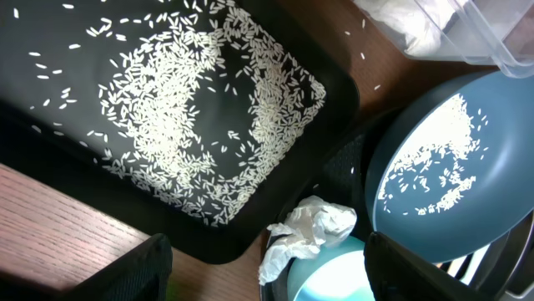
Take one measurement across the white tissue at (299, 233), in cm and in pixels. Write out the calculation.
True span ≈ 4.5 cm
Opposite edges: (289, 214), (313, 257)
Span in pixels = sqrt((313 - 289)^2 + (257 - 214)^2) = 49 px
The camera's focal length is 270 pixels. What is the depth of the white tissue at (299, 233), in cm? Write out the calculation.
Distance from the camera = focal length * true span / span in pixels = 270 * 4.5 / 49 = 24.8 cm
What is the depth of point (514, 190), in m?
0.29
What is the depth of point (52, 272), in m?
0.23
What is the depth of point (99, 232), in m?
0.23
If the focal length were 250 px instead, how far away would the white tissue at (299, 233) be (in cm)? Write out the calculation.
Distance from the camera = focal length * true span / span in pixels = 250 * 4.5 / 49 = 23.0 cm
